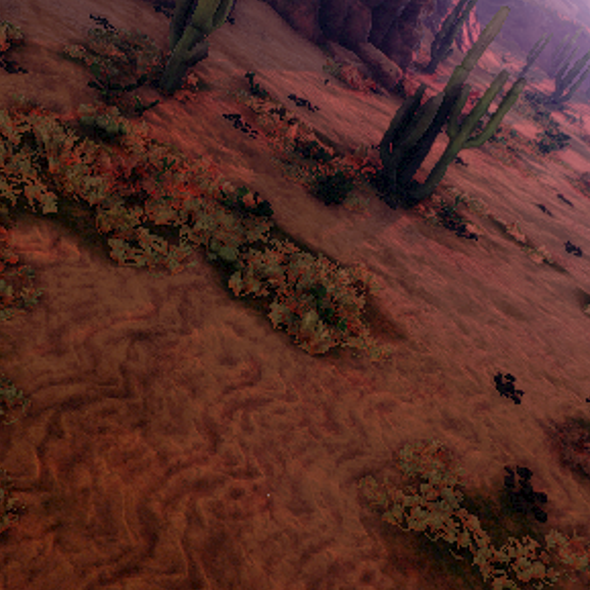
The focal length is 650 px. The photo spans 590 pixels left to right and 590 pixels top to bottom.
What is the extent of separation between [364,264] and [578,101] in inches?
2052

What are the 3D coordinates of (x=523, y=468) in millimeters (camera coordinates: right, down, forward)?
(2881, 2243, 8384)

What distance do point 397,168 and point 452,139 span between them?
147cm

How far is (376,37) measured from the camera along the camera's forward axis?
82.0ft

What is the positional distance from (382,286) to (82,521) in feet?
23.0

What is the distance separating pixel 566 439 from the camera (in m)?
9.17

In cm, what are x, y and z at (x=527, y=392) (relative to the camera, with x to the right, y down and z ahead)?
(356, 157, 1033)

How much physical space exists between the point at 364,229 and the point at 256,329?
16.2 feet

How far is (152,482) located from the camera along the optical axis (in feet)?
17.6

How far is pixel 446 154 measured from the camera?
47.0 feet

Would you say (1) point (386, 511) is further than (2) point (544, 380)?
No

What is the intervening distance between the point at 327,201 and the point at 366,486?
6.76 metres

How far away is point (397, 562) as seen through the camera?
6046mm

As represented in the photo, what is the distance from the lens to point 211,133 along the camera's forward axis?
40.8ft

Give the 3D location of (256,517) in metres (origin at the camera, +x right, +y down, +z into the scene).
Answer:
(-0.36, 2.00, 5.63)

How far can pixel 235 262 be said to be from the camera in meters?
8.86

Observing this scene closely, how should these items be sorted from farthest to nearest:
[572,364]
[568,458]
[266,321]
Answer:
[572,364] > [568,458] > [266,321]

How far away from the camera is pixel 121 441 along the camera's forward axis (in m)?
5.54

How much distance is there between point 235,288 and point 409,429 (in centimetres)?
279

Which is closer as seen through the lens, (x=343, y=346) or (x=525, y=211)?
(x=343, y=346)

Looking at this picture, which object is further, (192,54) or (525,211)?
(525,211)

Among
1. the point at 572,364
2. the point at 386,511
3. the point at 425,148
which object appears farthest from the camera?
the point at 425,148

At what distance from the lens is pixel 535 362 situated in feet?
37.4
